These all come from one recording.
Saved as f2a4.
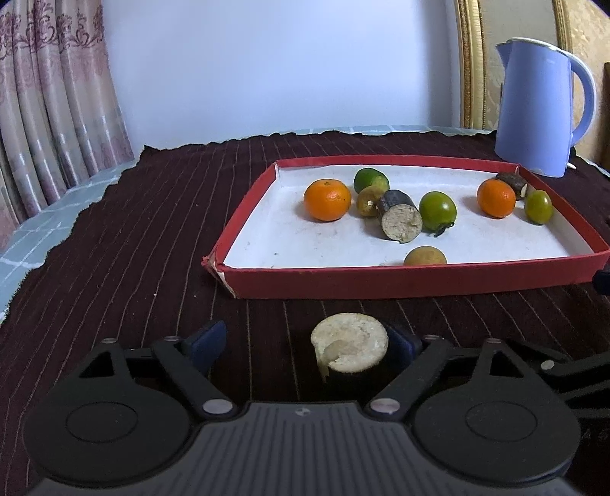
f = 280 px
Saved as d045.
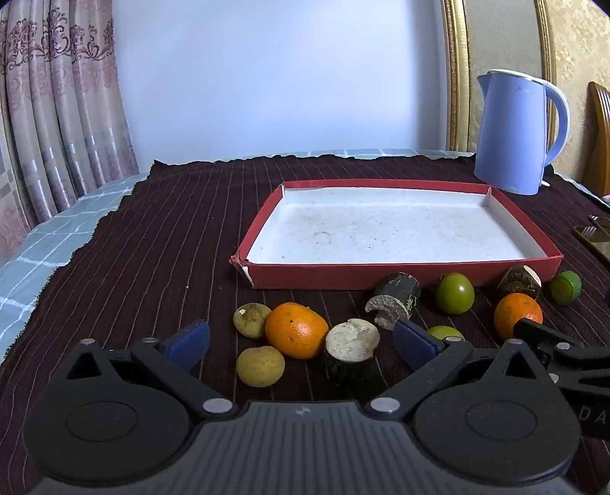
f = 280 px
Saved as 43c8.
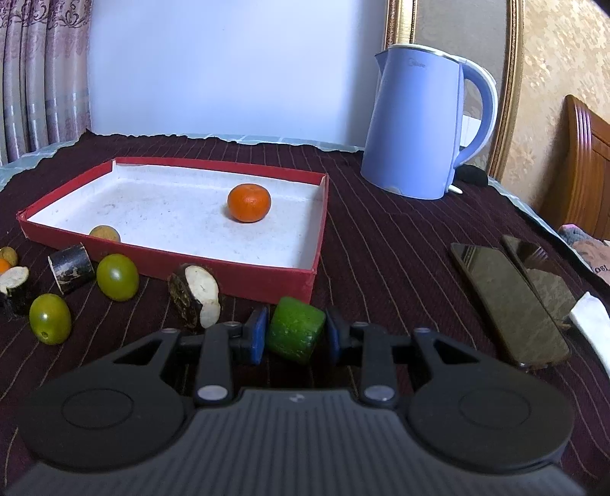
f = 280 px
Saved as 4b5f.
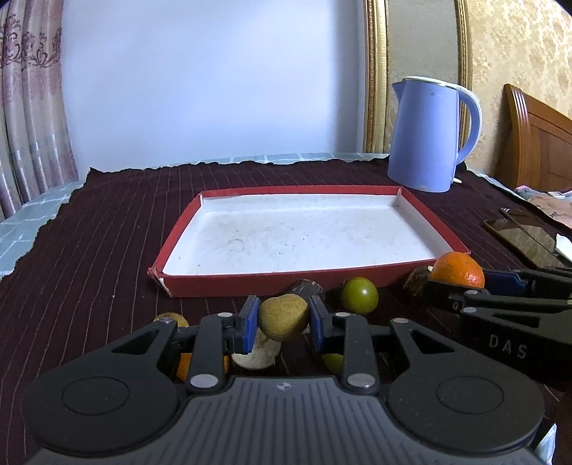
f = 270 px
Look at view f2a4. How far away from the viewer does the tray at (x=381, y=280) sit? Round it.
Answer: The distance from the camera to the tray at (x=381, y=280) comes out to 16cm.
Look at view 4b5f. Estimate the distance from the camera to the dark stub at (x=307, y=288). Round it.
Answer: Relative to the camera, the dark stub at (x=307, y=288) sits at a depth of 21cm.
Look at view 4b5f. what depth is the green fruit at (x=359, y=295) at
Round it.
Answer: The green fruit at (x=359, y=295) sits 21cm from the camera.
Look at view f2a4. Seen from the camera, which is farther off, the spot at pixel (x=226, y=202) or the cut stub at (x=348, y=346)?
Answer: Of the spot at pixel (x=226, y=202) and the cut stub at (x=348, y=346), the one sitting further away is the spot at pixel (x=226, y=202).
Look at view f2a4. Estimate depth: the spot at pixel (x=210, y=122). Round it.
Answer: The distance from the camera to the spot at pixel (x=210, y=122) is 86cm.
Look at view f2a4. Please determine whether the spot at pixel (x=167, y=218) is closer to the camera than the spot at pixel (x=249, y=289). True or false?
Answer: False.
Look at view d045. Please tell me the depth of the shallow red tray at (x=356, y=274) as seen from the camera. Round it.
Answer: The z-distance from the camera to the shallow red tray at (x=356, y=274) is 22cm.
